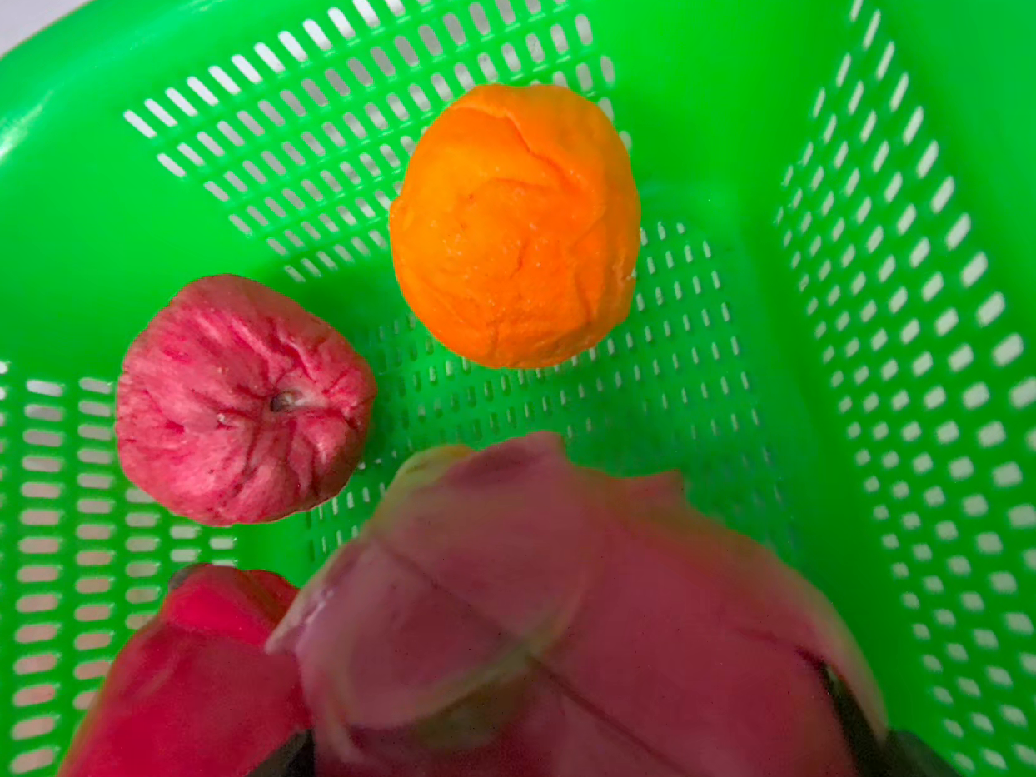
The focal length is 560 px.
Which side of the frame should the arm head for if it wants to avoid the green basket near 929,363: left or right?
left
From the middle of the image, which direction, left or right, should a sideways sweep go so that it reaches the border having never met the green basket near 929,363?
left
